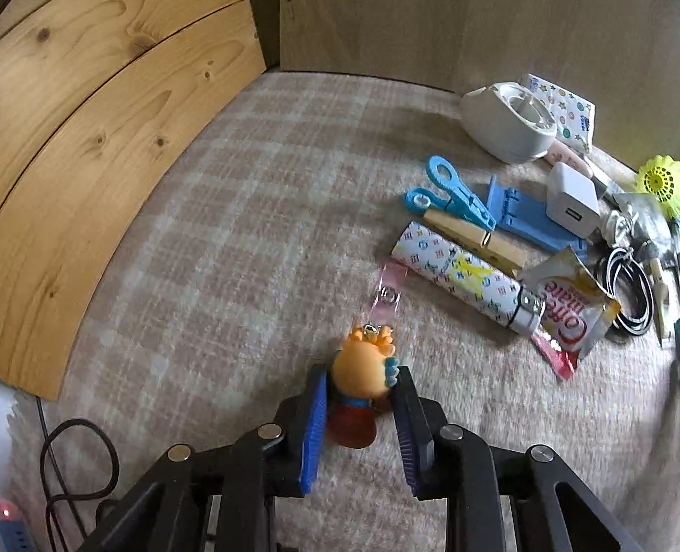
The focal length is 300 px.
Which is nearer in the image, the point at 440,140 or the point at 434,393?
the point at 434,393

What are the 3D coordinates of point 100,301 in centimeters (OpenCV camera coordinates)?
(-16.2, 1.5, 15.8)

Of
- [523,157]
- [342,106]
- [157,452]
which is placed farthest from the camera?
[342,106]

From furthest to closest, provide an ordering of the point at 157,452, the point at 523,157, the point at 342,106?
1. the point at 342,106
2. the point at 523,157
3. the point at 157,452

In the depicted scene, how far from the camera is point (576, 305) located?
131 millimetres

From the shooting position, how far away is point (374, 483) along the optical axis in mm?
110

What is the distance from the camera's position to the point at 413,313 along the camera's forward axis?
0.147m

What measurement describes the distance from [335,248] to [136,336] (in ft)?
0.420

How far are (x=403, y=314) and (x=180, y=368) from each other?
11.9 cm

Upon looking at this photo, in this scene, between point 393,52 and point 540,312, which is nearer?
point 540,312

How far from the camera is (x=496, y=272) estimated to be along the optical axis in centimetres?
13.8

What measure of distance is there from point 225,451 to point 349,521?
75 millimetres

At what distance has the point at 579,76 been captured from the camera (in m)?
0.173

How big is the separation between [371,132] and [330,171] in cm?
5.5

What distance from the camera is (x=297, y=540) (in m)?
0.097

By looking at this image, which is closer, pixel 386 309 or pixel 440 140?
pixel 386 309

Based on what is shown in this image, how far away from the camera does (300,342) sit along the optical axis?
0.143 m

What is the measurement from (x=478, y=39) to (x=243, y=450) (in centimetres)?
33.7

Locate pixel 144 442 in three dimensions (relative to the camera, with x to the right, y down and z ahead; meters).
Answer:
(-0.105, 0.086, 0.118)

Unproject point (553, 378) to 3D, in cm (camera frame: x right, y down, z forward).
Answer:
(11.2, 5.4, 12.5)

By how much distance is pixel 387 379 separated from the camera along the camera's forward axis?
0.108m

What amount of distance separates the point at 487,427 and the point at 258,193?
0.190 m

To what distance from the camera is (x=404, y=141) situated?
8.28 inches
